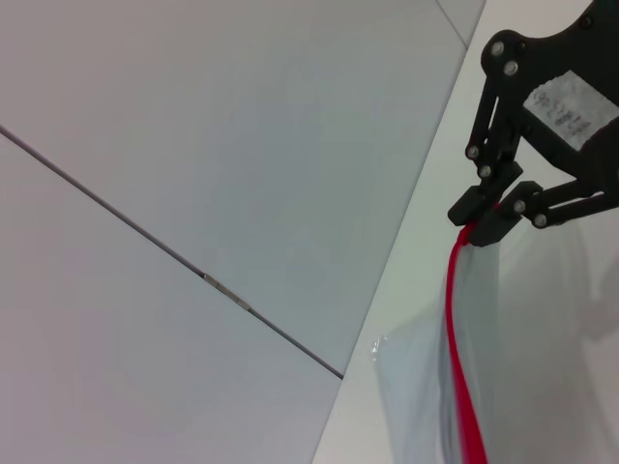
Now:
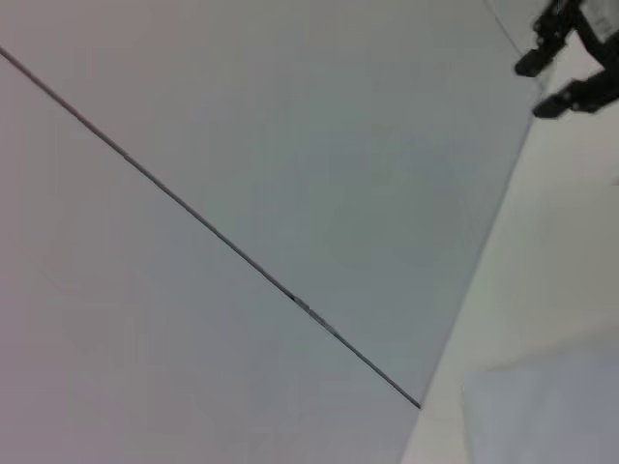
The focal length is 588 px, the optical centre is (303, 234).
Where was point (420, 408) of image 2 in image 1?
[342, 378]
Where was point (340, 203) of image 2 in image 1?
[251, 170]
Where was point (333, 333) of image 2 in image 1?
[247, 309]
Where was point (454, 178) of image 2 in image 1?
[373, 140]
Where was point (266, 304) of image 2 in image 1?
[170, 283]
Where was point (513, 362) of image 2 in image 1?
[432, 328]
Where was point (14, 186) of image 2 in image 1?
out of view
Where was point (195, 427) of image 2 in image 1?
[92, 422]
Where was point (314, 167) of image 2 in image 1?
[220, 131]
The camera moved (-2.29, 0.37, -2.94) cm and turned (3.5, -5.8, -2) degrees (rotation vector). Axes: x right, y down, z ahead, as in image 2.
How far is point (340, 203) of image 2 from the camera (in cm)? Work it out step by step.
Match in image 1: (251, 170)
Lens distortion: small
With the camera's turn undone = (251, 170) rotated by (-3.5, 5.8, 2) degrees = (312, 206)
Disparity in x = 312 - 340 = -28 px
Pixels from centre = 312 - 303 = 9 px
Depth = (focal length * move right - pixels from centre * move ahead) / disparity = (588 * (-2.29) - 9 * (-2.94)) / (-28) = (-1346.52 - (-26.46)) / (-28) = -1320.06 / (-28) = 47.1 cm
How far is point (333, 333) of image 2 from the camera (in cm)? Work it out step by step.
Match in image 1: (247, 309)
Lens distortion: small
With the camera's turn undone = (247, 309) rotated by (-3.5, 5.8, 2) degrees = (303, 344)
Disparity in x = 303 - 333 = -30 px
Pixels from centre = 303 - 303 = 0 px
Depth = (focal length * move right - pixels from centre * move ahead) / disparity = (588 * (-2.29) - 0 * (-2.94)) / (-30) = (-1346.52 - 0) / (-30) = -1346.52 / (-30) = 44.9 cm
